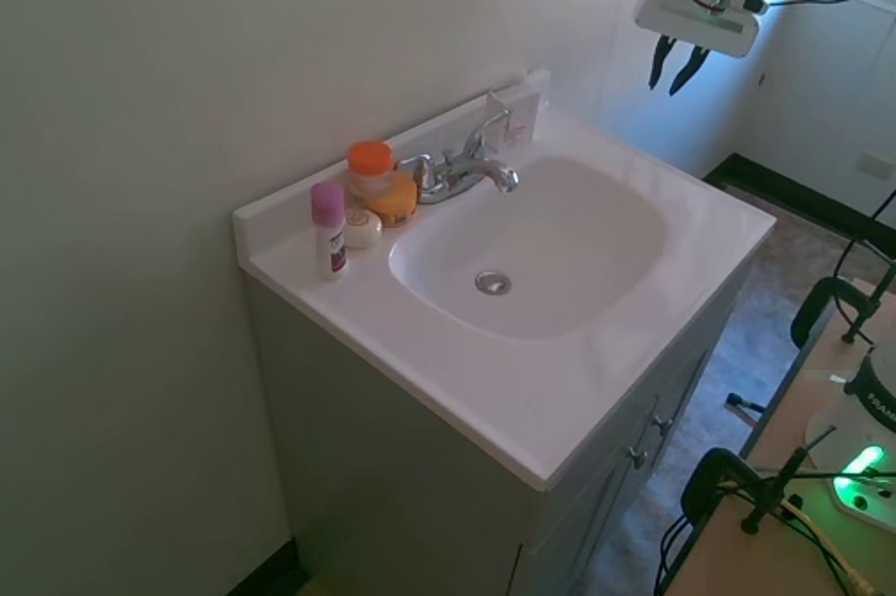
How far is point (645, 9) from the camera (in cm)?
107.9
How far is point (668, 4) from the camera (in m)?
1.07
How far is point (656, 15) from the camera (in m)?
1.08
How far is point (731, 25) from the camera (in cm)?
109.7
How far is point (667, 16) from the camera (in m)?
1.09
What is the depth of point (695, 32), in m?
1.10
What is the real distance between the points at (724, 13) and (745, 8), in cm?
3.3
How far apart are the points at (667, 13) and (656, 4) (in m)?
0.02
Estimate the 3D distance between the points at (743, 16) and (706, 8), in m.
0.06
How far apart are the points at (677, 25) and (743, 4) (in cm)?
10.0
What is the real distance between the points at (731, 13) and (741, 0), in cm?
2.5
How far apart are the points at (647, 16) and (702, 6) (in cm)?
8.3
